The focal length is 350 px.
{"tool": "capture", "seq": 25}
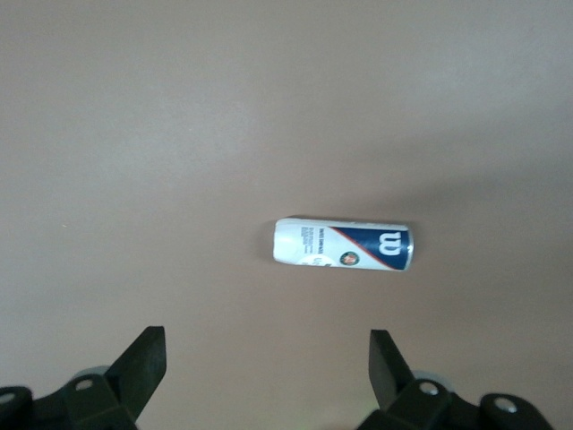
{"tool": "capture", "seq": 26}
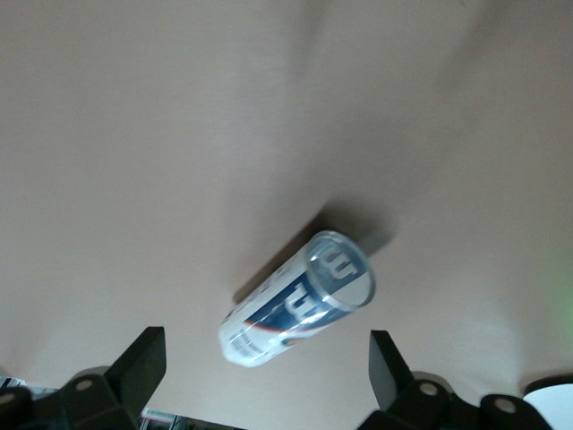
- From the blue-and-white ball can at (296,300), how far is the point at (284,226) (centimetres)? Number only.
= 7.2
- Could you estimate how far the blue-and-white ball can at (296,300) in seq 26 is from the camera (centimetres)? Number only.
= 29.4
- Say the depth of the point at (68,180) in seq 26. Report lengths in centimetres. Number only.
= 32.1
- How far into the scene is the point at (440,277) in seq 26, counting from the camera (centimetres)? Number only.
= 35.4
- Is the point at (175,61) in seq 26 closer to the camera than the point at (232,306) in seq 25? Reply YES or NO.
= YES.
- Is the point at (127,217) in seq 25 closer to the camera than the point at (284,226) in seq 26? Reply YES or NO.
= NO.
